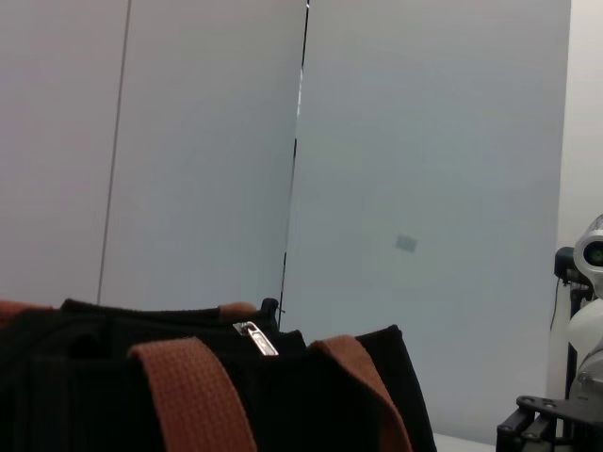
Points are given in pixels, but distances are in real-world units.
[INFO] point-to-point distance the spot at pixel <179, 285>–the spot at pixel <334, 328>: 11.8 inches.
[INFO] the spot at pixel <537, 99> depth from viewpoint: 31.6 inches.
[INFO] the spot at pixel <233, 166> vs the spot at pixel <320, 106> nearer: The spot at pixel <233, 166>.
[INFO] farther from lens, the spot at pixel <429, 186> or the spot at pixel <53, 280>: The spot at pixel <429, 186>.
